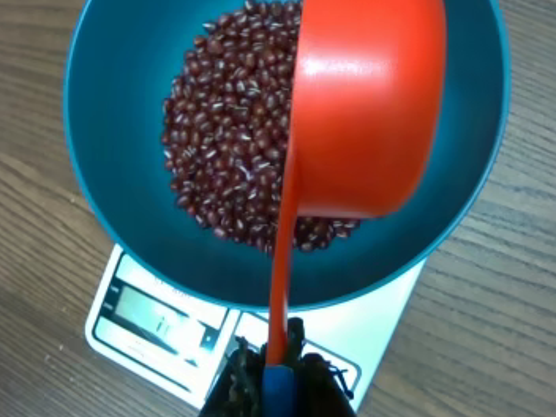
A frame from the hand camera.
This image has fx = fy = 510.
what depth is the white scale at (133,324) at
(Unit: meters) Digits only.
0.286
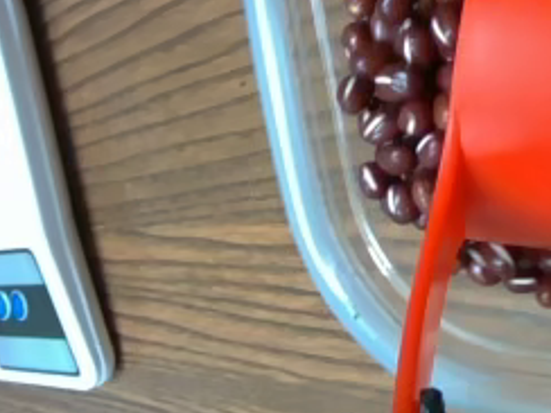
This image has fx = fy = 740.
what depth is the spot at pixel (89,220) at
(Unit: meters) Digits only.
0.312
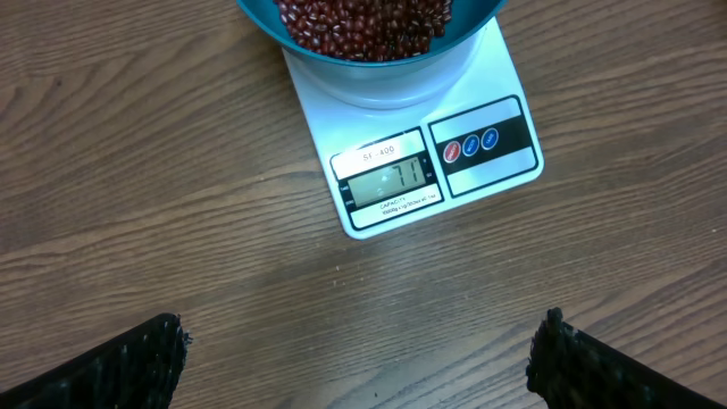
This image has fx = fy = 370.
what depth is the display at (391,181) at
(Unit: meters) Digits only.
0.260
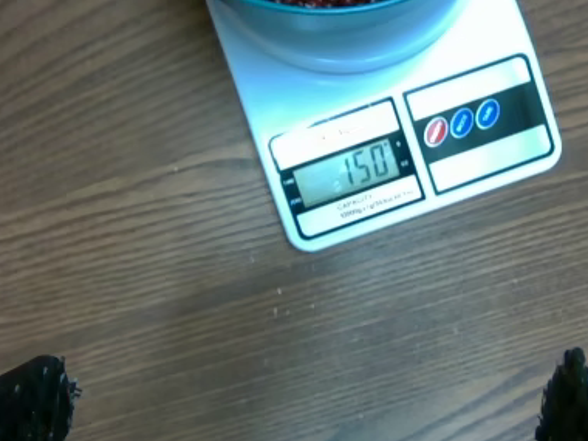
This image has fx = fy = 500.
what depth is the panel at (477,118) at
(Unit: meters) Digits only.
0.255
